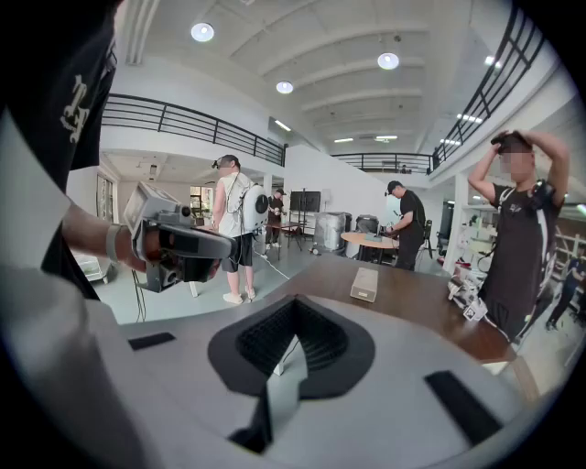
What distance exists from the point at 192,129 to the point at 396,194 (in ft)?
15.332

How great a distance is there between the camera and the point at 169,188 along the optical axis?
18.748 ft

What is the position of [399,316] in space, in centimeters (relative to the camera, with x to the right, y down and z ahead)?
(45.8, 38.0, 46.5)

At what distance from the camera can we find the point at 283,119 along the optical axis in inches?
197.93

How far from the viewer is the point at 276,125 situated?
5.827m

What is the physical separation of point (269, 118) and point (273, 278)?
6746 millimetres

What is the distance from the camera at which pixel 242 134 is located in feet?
12.346

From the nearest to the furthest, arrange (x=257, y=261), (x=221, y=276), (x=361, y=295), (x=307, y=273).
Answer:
1. (x=361, y=295)
2. (x=307, y=273)
3. (x=221, y=276)
4. (x=257, y=261)

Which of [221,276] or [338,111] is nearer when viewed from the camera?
[221,276]

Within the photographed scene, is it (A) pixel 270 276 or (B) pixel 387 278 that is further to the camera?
(A) pixel 270 276

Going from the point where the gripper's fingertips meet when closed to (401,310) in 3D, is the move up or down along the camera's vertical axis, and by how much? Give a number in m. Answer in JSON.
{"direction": "down", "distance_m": 0.321}

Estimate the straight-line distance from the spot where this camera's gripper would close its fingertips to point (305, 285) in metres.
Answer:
0.681

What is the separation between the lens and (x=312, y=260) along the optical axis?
299.3 cm

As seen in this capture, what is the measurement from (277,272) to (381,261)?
1.806m

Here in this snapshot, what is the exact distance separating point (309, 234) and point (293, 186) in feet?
6.634

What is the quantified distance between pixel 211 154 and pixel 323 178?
3576mm

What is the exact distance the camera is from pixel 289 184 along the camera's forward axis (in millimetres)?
5468

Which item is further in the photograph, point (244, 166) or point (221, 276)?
point (244, 166)

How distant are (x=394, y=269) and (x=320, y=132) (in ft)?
28.340

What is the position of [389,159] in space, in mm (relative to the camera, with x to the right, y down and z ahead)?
(4150, -3116, 5033)

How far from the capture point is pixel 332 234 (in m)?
3.110

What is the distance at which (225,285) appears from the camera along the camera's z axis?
1.863 metres

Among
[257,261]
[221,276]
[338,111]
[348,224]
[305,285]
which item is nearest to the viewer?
[305,285]

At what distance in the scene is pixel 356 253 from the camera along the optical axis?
277.4cm

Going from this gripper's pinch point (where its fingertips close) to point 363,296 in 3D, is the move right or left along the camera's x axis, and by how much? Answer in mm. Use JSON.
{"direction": "right", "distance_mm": 339}

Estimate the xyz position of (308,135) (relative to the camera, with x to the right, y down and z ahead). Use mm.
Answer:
(666, -5080, 6514)

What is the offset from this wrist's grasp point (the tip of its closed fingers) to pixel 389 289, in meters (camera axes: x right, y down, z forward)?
(0.550, 0.286, 0.568)
